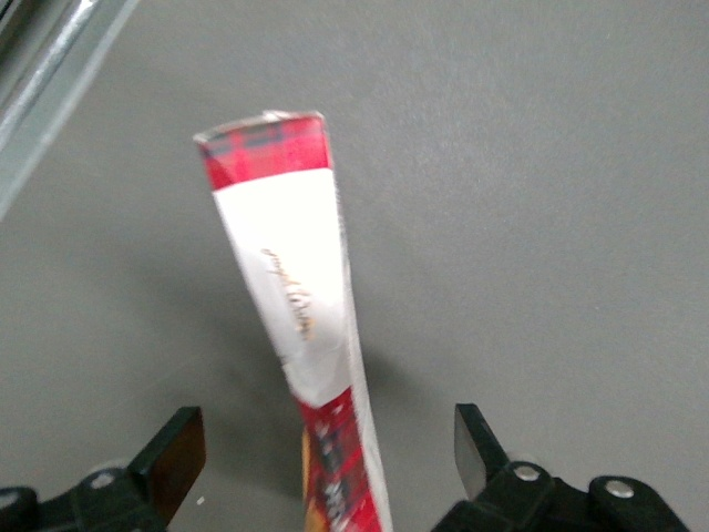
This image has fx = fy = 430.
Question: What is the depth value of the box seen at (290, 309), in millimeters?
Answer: I'd estimate 138 mm.

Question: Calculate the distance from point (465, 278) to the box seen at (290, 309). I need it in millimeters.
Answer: 137 mm or so.

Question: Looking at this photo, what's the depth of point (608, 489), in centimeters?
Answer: Roughly 9.5 cm.

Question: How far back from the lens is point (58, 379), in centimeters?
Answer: About 25.3 cm from the camera.

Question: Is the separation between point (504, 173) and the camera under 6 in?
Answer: No

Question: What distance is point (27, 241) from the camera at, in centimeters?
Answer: It's 24.1 cm away.

